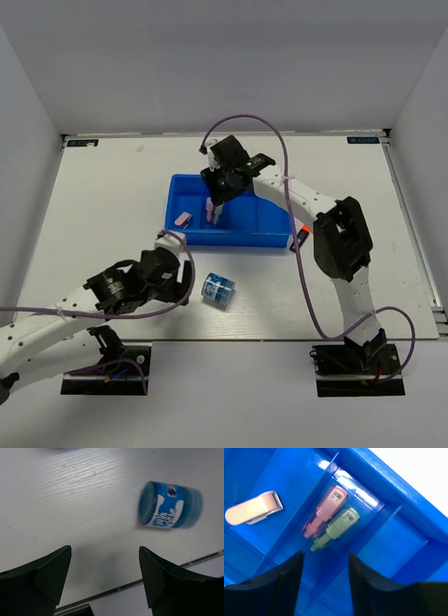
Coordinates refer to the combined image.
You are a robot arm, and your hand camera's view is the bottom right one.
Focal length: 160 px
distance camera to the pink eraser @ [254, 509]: 18.4 centimeters
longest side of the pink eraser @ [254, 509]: 6.8 centimeters
